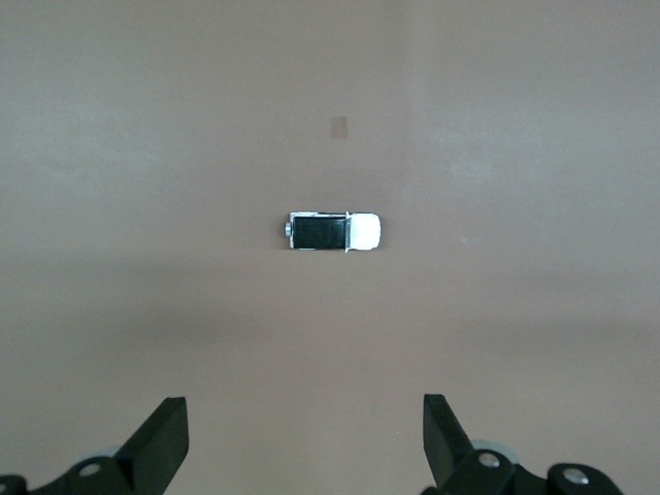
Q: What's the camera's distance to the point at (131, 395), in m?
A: about 0.604 m
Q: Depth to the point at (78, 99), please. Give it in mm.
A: about 539 mm
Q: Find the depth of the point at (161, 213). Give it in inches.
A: about 22.3 in
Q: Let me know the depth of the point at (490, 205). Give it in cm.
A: about 58.3 cm
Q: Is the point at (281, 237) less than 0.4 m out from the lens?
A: no
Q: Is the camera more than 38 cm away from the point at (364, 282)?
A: yes
